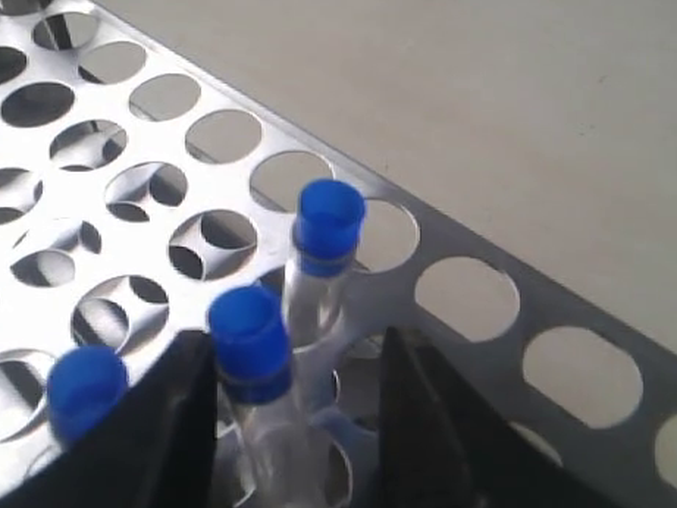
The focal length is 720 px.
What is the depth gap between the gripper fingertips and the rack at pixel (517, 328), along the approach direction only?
About 2.5 cm along the axis.

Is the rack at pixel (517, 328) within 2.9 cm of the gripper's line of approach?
no

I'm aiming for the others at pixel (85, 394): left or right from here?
Left.

